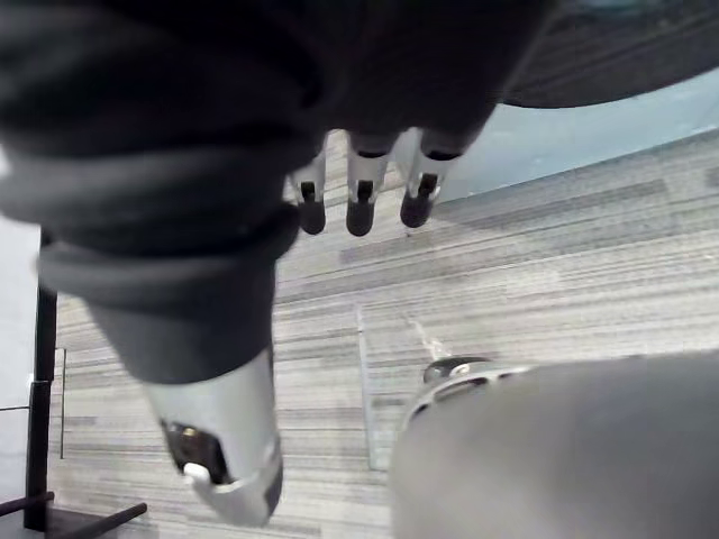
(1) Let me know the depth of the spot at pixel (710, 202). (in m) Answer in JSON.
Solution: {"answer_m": 0.475}
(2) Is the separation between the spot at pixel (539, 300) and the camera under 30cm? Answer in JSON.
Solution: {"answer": false}
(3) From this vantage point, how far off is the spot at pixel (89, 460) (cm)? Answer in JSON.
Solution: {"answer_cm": 93.1}
